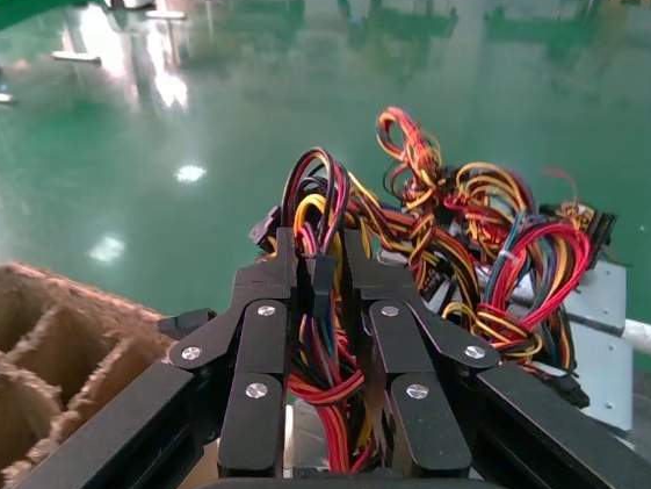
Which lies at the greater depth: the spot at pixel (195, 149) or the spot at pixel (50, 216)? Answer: spot at pixel (195, 149)
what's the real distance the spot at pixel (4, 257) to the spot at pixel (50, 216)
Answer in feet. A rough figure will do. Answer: 1
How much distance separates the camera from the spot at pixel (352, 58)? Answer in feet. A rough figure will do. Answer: 13
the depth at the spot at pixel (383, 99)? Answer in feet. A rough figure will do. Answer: 11
